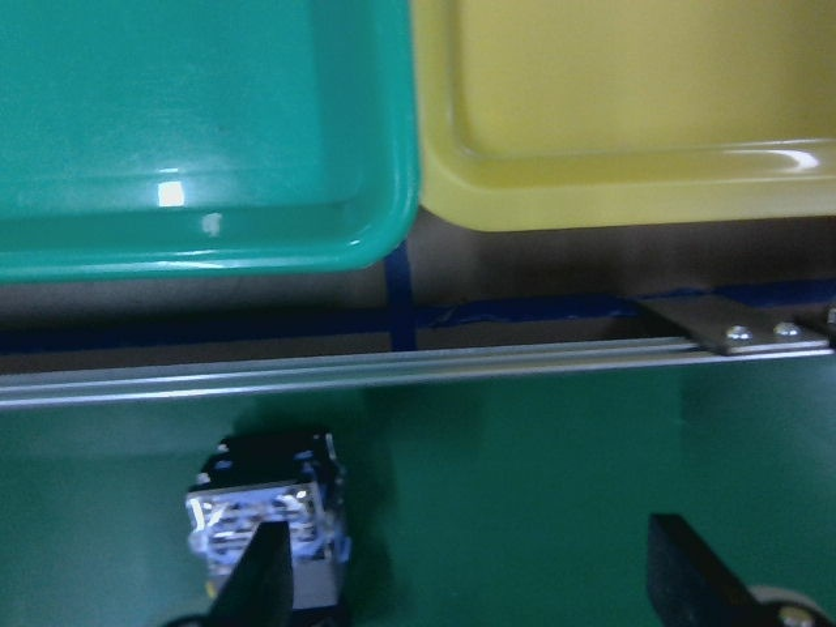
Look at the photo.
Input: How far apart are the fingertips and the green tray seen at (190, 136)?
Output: 16.5 centimeters.
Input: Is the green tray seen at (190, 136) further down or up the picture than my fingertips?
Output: Up.
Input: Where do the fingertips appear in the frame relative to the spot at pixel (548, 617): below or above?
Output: Above.
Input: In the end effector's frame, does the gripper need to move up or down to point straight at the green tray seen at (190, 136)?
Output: Up.
